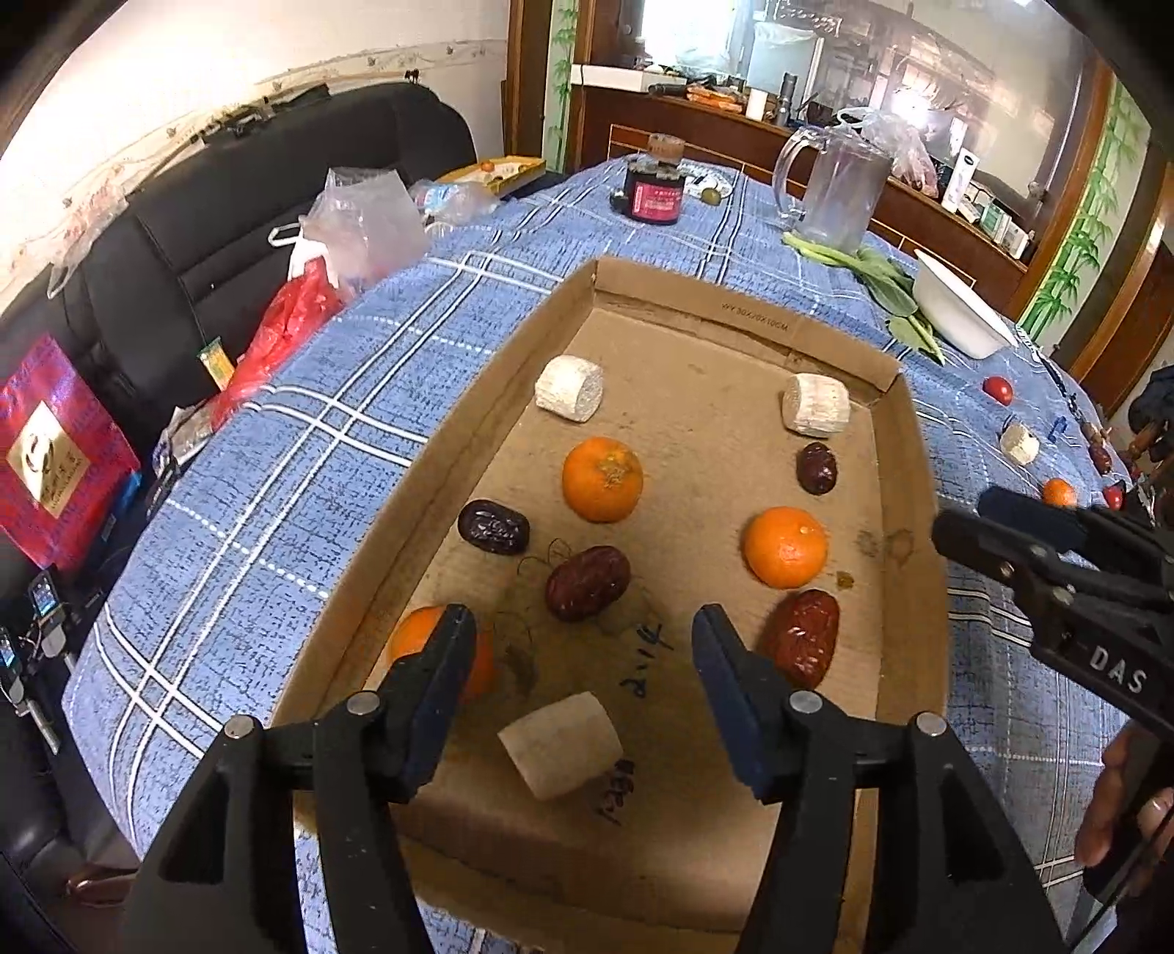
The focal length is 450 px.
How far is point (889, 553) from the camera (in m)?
0.182
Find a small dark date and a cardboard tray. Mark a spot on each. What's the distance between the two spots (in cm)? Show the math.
Small dark date: pixel (580, 588), depth ~ 14.8 cm
Cardboard tray: pixel (662, 869), depth ~ 10.9 cm
Offset in the image plane ~ 9.6 cm
Depth offset = 14.8 - 10.9 = 3.9 cm
Distance = sqrt(offset in the image plane**2 + depth offset**2) = sqrt(9.6**2 + 3.9**2) = 10.4 cm
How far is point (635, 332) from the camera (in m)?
0.260
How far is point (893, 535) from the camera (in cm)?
18.5
